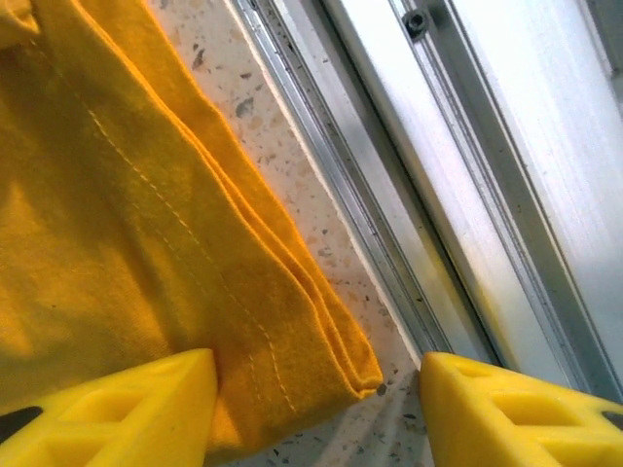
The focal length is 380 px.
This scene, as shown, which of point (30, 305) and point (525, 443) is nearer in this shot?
point (525, 443)

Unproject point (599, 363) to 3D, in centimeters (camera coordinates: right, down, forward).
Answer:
(6.5, 3.0, 8.5)

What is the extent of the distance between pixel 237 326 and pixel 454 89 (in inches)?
2.66

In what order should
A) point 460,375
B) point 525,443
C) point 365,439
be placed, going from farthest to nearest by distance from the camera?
point 365,439, point 460,375, point 525,443

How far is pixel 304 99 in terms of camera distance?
0.080 metres

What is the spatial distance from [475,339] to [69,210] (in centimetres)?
10.0

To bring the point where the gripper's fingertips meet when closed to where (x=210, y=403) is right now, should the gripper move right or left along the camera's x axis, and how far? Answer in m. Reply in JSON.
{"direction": "left", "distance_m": 0.024}

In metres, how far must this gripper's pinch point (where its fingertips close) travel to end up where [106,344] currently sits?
0.053

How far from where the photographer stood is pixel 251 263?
0.080 metres

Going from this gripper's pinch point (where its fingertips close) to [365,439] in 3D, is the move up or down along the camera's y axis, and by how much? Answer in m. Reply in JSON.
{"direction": "down", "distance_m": 0.019}

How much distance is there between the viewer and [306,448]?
0.099m

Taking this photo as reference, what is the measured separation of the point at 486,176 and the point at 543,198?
1.3 cm

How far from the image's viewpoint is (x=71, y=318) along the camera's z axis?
0.093 m

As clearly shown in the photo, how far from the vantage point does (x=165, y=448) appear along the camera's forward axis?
0.063 m

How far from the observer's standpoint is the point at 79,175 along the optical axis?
0.084 metres

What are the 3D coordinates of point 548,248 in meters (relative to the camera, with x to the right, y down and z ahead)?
(0.050, 0.003, 0.079)

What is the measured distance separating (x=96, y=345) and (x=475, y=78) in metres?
0.106

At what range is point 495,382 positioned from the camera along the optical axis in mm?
73

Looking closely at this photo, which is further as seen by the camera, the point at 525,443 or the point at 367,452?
the point at 367,452

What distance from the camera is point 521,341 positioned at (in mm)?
85

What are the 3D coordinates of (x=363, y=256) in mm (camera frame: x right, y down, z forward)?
(12, 5, 85)

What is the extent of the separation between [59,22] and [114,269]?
0.052 meters

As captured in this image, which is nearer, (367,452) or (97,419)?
(97,419)

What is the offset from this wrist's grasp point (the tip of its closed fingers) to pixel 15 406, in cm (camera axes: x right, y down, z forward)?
(-8.3, 1.3, 1.0)

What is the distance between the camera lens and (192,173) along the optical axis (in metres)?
0.078

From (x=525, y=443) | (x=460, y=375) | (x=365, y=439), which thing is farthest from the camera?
(x=365, y=439)

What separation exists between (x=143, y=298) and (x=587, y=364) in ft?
0.341
